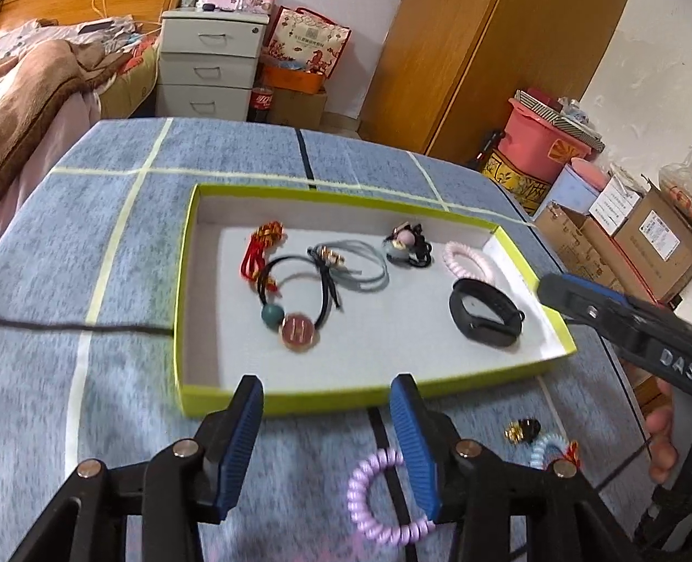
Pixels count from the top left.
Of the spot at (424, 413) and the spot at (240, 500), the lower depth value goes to the spot at (424, 413).
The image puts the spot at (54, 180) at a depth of 20.3 cm.
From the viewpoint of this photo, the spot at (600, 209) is 78.5 cm away.
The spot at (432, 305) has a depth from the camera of 24.2 cm.
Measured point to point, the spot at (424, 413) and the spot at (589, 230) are 101.1 cm apart.
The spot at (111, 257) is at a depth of 17.9 cm.
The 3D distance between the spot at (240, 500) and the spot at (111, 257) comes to 16.4 cm.
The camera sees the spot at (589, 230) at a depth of 80.1 cm.
